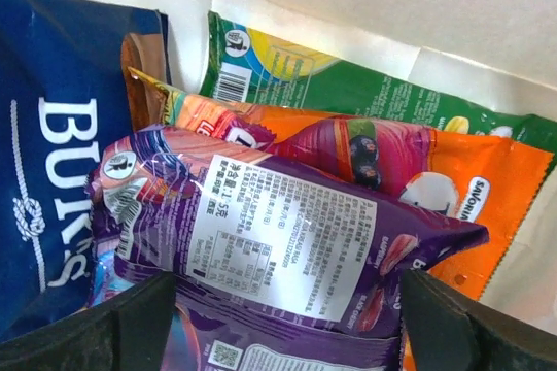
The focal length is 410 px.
The gripper's remaining advance to be level with the green packet @ (318, 82) is 81mm.
Relative to the end effector, the dark blue packet @ (50, 95) falls on the left.
Projected onto the approach axis, the distance from the fingertips to the dark blue packet @ (50, 95) comes to 37mm.
Relative to the gripper, the green packet @ (318, 82) is on the right.
